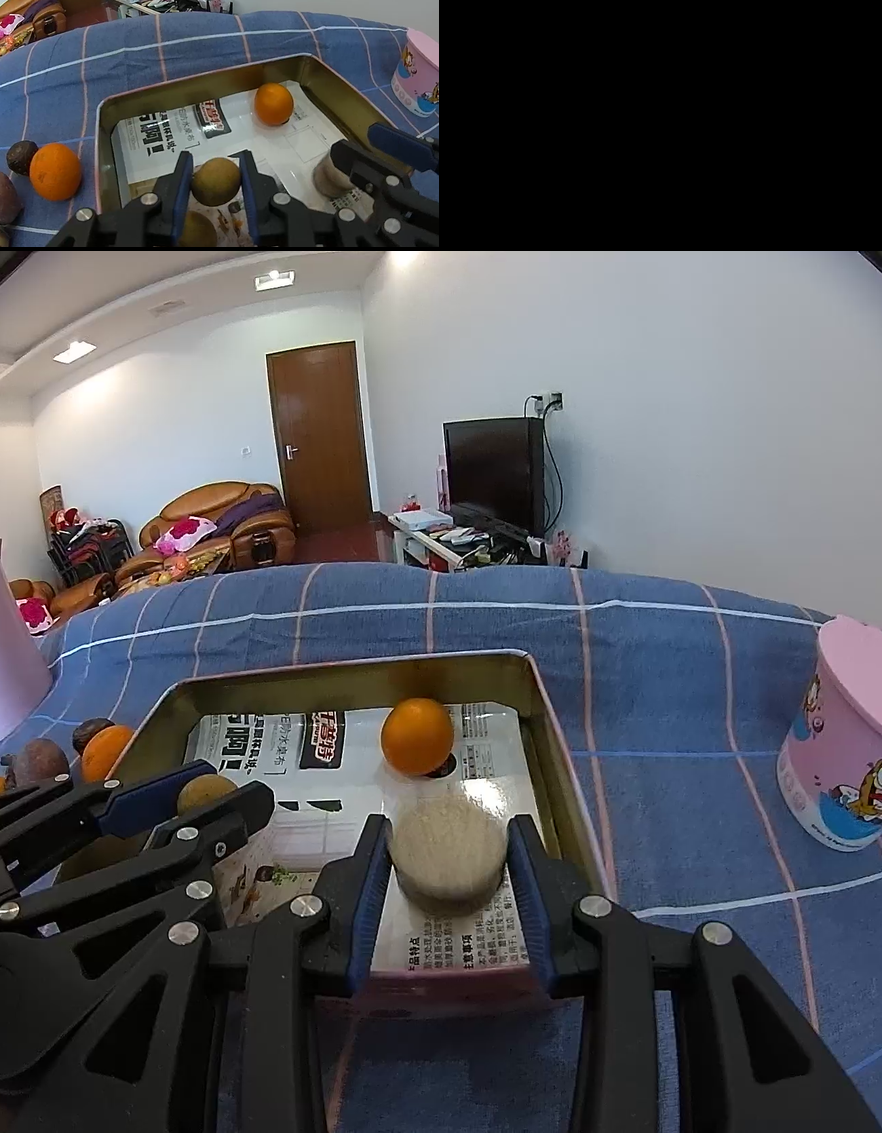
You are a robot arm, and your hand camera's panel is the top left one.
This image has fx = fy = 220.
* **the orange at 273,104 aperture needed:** 4 centimetres
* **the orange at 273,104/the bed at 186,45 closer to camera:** The orange
